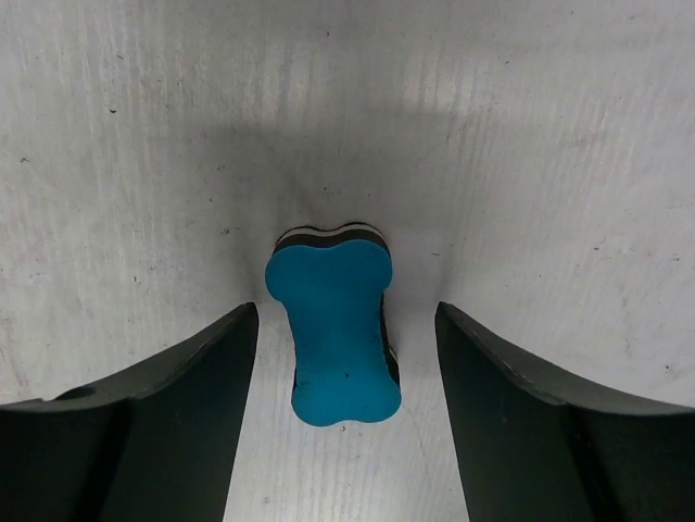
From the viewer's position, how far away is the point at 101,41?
12.3 centimetres

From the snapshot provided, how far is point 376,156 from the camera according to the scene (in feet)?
0.448

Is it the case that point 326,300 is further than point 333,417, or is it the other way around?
point 333,417

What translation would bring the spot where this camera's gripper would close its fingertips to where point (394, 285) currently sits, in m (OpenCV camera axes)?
(0.018, -0.011, 0.006)

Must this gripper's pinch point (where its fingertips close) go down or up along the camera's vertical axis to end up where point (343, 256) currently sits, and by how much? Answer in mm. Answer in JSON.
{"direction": "up", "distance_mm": 21}

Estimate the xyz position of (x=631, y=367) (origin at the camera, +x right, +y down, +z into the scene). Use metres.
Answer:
(0.115, 0.040, 0.170)

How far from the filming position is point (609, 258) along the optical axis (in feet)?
0.496

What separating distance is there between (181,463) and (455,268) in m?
0.106

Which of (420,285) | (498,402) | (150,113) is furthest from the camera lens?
(420,285)

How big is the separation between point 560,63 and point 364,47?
0.197ft

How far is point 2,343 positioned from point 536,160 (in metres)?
0.210

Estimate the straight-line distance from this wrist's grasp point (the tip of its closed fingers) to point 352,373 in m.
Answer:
0.020

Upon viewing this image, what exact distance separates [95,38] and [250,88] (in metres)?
0.046

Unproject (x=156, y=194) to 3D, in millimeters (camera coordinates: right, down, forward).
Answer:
(-64, -24, 141)

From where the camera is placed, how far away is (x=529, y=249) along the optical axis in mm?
149

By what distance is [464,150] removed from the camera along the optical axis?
136mm

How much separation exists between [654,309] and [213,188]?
0.168 metres

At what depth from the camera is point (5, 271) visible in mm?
153

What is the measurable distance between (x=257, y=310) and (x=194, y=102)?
0.074m

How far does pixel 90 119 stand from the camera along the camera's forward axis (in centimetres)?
13.1

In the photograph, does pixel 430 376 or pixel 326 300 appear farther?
pixel 430 376

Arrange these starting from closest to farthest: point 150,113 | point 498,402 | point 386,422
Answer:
1. point 498,402
2. point 150,113
3. point 386,422

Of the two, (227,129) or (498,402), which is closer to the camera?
(498,402)

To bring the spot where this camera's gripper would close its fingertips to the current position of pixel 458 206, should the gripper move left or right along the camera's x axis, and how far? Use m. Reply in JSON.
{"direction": "right", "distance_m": 0.039}

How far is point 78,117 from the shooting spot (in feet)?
0.431

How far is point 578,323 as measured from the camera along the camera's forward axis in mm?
162

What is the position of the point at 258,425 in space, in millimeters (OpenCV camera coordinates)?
(-39, 69, 183)
